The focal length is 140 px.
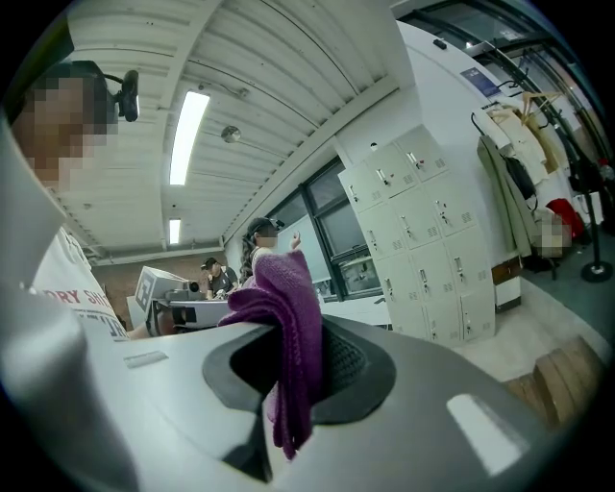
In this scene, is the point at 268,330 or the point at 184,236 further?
the point at 184,236

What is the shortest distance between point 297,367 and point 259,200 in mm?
3249

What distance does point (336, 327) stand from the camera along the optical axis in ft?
0.270

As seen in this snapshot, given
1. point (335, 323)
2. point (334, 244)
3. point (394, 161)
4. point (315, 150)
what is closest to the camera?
point (335, 323)

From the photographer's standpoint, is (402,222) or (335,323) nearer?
(335,323)

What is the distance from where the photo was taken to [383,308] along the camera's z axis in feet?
5.570

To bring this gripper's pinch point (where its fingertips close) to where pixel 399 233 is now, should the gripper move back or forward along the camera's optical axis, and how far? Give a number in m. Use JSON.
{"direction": "forward", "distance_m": 0.964}

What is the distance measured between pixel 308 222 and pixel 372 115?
1.983 meters

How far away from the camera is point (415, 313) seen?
1.005 meters

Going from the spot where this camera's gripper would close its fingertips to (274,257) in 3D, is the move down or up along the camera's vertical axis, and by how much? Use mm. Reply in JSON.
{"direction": "up", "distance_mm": 44}

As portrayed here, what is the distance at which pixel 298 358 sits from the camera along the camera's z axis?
8.1cm

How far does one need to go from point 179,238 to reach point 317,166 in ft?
11.118

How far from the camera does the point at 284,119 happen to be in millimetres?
1569

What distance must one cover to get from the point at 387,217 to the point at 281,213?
254.3 cm

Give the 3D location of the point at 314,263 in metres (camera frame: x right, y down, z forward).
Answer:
(0.172, 0.378, 2.742)

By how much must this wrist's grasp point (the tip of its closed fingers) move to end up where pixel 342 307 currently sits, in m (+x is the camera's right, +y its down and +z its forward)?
(0.605, 0.986, 2.101)

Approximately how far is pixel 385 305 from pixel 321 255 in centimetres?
134.5

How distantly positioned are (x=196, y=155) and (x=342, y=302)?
3.124m

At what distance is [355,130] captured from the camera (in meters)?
1.618

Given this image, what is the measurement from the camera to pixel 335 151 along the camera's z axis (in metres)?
2.042

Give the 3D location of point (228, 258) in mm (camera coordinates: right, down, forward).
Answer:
(-2707, 494, 4737)

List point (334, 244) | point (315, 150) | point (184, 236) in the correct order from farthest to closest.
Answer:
point (184, 236), point (334, 244), point (315, 150)

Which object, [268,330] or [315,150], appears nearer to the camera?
[268,330]

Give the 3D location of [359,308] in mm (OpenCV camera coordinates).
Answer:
(804, 966, 1982)

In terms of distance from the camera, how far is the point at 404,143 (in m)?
0.938

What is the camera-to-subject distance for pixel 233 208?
323.9 cm

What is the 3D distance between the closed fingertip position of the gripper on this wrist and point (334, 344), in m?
0.040
